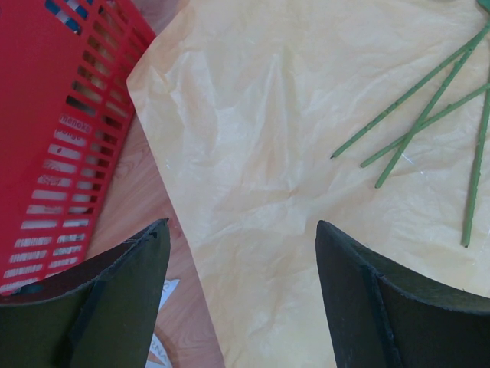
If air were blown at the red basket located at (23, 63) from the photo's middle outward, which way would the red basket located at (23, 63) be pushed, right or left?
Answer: Left
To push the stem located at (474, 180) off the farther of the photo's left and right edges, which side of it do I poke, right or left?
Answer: Right
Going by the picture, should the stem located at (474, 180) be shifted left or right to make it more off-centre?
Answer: Right
